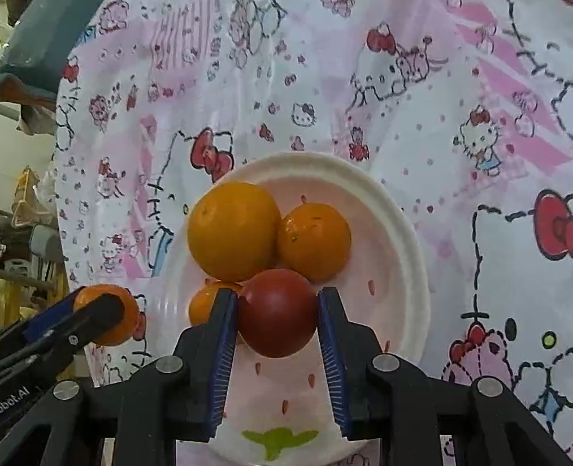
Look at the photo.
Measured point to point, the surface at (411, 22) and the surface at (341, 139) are 0.100 meters apart.
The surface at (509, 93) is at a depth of 0.147 meters.
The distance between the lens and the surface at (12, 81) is 0.322 meters.
